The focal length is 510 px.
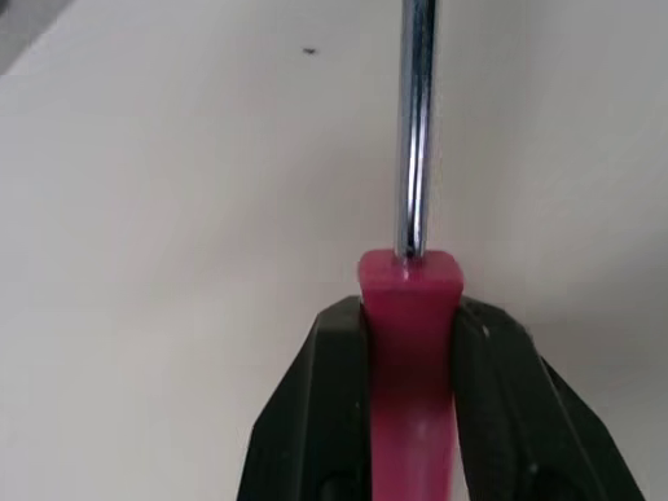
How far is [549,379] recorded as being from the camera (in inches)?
2.60

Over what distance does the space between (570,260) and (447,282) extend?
0.123 feet

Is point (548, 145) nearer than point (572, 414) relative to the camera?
No

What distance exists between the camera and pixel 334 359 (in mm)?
71

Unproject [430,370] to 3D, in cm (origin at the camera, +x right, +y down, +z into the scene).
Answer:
(1.7, 2.1, 8.7)

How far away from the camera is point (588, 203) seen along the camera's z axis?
10.3cm

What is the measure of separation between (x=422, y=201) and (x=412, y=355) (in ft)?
0.09

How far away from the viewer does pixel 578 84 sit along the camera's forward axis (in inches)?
3.93

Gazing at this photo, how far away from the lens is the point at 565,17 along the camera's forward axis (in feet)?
0.32

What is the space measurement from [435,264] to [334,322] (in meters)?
0.02

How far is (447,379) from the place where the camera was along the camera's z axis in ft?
0.29

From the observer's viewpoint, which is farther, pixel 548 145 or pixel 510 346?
pixel 548 145

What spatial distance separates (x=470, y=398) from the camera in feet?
0.25

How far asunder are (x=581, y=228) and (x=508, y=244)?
1.5cm

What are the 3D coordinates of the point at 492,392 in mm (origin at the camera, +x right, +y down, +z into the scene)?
(21, 19, 66)

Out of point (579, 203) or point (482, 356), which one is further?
point (579, 203)

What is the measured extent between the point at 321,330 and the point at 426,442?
32 mm

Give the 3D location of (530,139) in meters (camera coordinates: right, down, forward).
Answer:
(0.040, -0.023, 0.102)

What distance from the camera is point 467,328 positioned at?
0.258 feet

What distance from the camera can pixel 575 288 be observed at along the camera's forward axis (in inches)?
4.13
